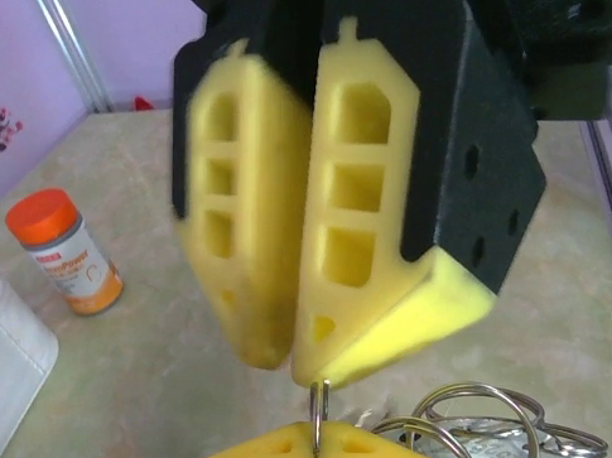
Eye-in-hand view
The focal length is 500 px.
- lateral correction for the orange-capped pill bottle: left
- sensor-to-orange-capped pill bottle distance: 38.5 centimetres
